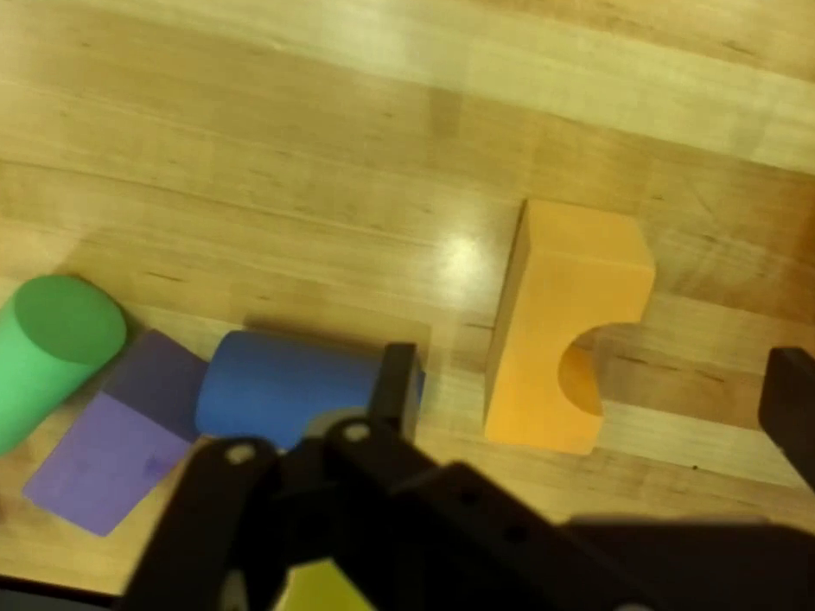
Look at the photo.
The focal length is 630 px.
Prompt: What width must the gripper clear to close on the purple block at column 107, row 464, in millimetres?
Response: 37 mm.

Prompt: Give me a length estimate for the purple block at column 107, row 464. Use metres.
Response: 0.081 m.

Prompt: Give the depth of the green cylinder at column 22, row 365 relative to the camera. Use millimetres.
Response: 210 mm.

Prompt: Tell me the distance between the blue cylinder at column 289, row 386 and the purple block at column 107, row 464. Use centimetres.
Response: 8.0 cm.

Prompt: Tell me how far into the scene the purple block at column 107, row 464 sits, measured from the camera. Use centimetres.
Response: 23.3 cm.

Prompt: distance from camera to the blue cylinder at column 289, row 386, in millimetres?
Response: 216 mm.

